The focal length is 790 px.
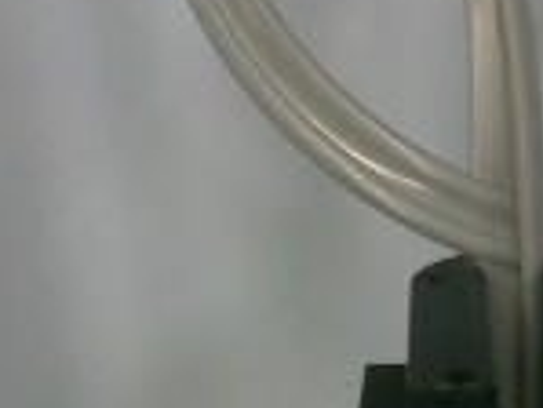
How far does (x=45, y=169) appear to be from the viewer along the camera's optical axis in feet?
0.49

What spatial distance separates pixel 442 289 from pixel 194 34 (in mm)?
85

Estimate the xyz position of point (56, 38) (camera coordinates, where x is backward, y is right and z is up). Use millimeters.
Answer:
(-156, -37, 29)

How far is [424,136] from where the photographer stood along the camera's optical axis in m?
0.14

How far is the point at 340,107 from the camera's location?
0.09 m

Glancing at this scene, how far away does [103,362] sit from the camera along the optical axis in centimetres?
14.2

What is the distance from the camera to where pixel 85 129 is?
0.15 meters

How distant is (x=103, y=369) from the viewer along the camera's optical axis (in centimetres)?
14.2

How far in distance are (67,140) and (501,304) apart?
92 mm

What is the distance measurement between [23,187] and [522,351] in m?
0.10

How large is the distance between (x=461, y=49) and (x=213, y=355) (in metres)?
0.07

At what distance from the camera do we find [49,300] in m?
0.14

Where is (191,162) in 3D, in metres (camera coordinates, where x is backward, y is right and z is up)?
(-0.148, -0.013, 0.007)

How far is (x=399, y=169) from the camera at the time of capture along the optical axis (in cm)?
8.6

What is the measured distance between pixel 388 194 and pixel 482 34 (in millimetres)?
21

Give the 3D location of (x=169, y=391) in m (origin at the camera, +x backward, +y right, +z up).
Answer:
(-0.140, -0.017, -0.032)

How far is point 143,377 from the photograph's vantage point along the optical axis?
0.14 m

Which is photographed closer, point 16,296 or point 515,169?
point 515,169

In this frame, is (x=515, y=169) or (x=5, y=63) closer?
(x=515, y=169)
